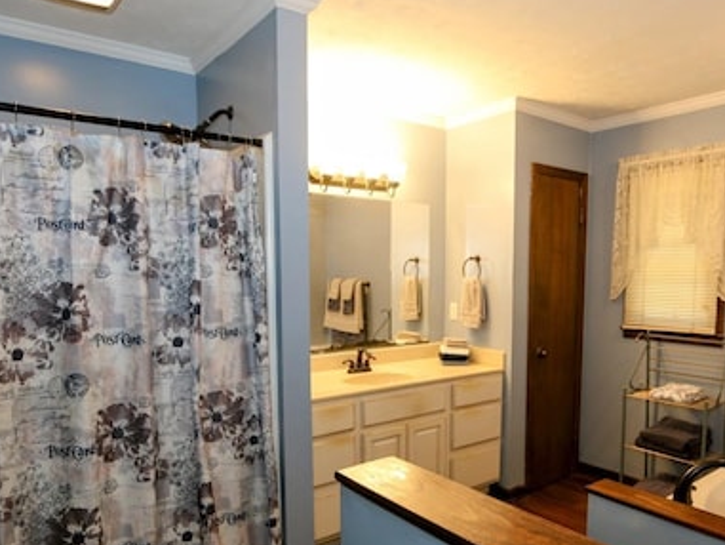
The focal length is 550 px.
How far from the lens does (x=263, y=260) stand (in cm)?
217

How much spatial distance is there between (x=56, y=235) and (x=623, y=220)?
306cm

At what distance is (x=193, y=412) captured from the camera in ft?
6.75

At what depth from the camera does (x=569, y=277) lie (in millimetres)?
3573

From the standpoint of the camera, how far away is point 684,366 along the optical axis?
3.11 m

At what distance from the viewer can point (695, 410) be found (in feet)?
9.63

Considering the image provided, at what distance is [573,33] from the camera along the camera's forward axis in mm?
2362

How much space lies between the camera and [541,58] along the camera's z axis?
2.64m

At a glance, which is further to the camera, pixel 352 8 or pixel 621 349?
pixel 621 349

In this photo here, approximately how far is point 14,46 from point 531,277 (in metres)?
2.76

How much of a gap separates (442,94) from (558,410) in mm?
2144

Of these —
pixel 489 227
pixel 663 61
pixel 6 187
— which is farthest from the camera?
pixel 489 227

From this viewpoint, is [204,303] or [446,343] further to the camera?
[446,343]

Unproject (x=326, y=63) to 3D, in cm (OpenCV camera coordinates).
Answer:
(-15, -101, 285)

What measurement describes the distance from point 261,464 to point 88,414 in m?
0.61

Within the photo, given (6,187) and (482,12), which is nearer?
(6,187)

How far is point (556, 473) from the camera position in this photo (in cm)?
350

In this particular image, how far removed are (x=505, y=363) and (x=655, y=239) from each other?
1.21 meters

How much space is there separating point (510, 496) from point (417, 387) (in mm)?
1059

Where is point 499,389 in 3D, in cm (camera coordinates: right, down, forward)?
(85, 72, 326)

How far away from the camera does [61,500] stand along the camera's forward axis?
1.87 metres

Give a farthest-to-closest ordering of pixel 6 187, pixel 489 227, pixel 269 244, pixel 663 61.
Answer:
pixel 489 227
pixel 663 61
pixel 269 244
pixel 6 187

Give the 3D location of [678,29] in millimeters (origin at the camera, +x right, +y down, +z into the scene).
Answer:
(1336, -1018, 2262)
